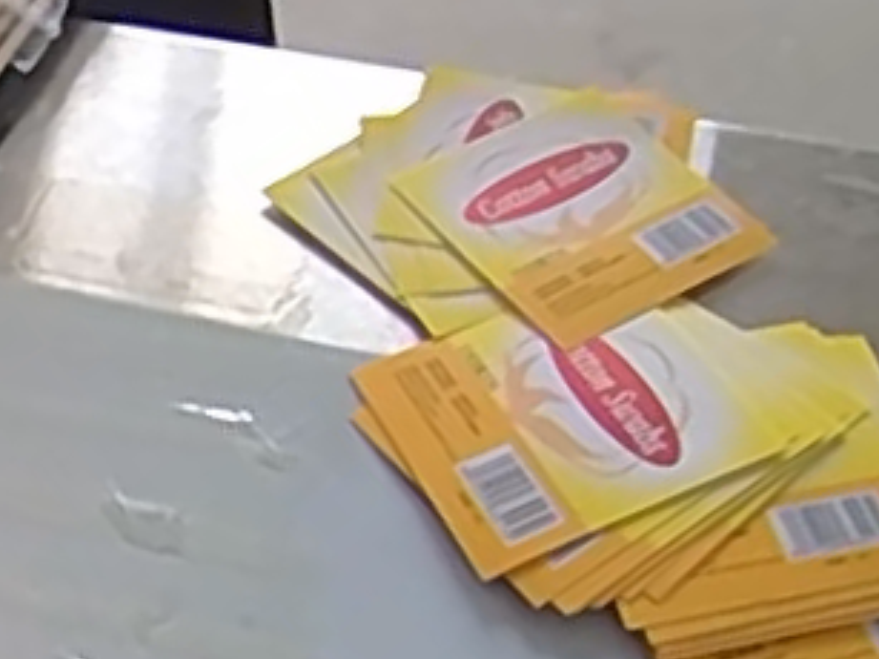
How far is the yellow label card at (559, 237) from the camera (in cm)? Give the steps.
Opposite edges: (393, 179), (771, 244)
True span ≈ 5.6 cm
Apparent span = √((771 - 393)² + (244 - 179)²) = 384 px
Focal length ≈ 1620 px
Distance from the camera = focal length · true span / apparent span = 1620 · 5.6 / 384 = 23.6 cm
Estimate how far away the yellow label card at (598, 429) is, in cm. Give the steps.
Opposite edges: (422, 491), (741, 349)
True span ≈ 4.6 cm
Apparent span = √((741 - 422)² + (491 - 349)²) = 349 px
Distance from the camera = focal length · true span / apparent span = 1620 · 4.6 / 349 = 21.4 cm
